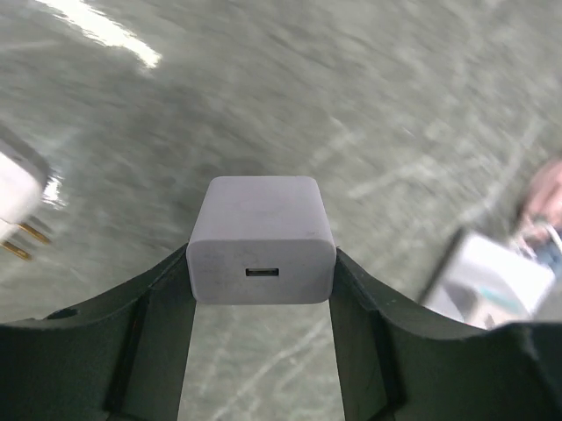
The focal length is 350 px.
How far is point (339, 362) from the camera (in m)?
0.121
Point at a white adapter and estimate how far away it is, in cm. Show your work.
Pixel: (262, 247)
Opposite edges: (190, 240), (333, 240)
Apparent size = 333 - 190 = 143 px
Actual size ~ 4.9 cm
Distance from the camera = focal length * actual size / apparent size = 350 * 4.9 / 143 = 12.0 cm
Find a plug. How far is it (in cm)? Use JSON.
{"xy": [24, 170], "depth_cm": 16.1}
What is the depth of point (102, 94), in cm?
17.4
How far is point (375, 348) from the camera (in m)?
0.075
